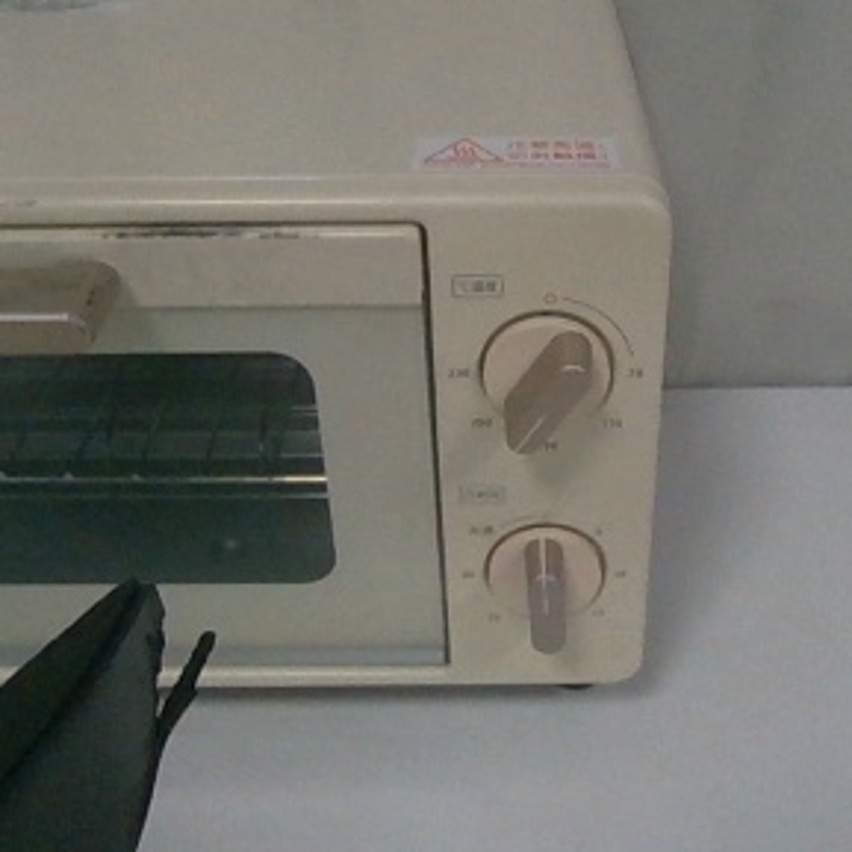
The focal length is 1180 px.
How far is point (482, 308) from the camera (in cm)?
31.0
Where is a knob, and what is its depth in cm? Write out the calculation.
Pixel: (549, 390)
Opposite edges: (499, 406), (595, 332)
Apparent size = √((595 − 499)² + (406 − 332)²) = 121 px
True size ≈ 3.4 cm
Depth = focal length × true size / apparent size = 1180 × 3.4 / 121 = 33.2 cm
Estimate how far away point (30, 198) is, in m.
0.30
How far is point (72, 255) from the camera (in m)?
0.30
